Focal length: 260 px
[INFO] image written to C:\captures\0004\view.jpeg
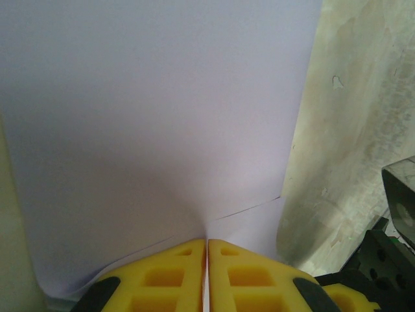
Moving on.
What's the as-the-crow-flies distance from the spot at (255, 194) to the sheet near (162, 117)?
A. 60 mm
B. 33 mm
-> A. 60 mm
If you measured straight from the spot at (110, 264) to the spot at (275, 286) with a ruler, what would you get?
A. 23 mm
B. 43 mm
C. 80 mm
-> B. 43 mm
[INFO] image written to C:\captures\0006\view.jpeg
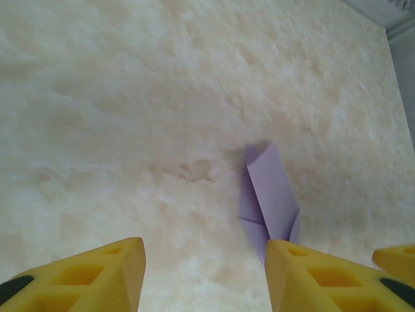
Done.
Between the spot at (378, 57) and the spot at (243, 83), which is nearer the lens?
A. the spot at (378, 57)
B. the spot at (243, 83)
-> B. the spot at (243, 83)
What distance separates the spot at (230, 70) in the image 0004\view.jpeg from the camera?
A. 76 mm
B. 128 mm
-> A. 76 mm
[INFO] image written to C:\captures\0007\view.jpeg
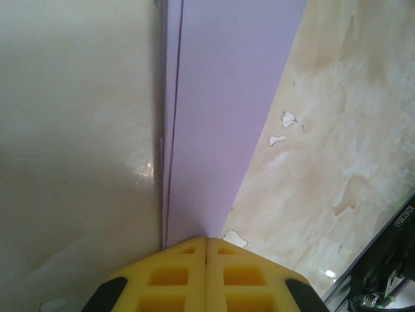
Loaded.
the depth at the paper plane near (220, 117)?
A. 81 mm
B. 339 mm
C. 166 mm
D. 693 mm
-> A. 81 mm
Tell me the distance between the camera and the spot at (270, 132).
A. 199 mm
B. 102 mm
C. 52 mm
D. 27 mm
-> B. 102 mm
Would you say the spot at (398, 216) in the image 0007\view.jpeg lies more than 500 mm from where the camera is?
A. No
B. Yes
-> A. No
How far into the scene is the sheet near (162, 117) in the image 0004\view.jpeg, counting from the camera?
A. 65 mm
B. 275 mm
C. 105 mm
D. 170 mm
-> A. 65 mm
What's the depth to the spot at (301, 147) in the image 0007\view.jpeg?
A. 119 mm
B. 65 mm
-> A. 119 mm
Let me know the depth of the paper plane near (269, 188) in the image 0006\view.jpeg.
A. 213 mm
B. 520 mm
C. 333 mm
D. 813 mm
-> C. 333 mm
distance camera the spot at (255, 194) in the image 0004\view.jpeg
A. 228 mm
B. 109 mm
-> B. 109 mm
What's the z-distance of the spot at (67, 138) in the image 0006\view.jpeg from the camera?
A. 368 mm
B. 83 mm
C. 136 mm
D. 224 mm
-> D. 224 mm
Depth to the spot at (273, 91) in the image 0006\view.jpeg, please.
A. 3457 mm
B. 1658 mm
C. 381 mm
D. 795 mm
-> C. 381 mm
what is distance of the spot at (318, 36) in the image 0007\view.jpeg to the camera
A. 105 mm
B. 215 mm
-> A. 105 mm
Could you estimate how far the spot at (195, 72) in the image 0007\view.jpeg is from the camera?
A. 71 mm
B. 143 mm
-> A. 71 mm
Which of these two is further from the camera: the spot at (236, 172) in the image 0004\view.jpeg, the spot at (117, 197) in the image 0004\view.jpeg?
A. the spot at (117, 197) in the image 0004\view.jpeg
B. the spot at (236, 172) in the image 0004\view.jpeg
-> B. the spot at (236, 172) in the image 0004\view.jpeg
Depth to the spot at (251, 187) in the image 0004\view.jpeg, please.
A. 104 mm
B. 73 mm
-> A. 104 mm
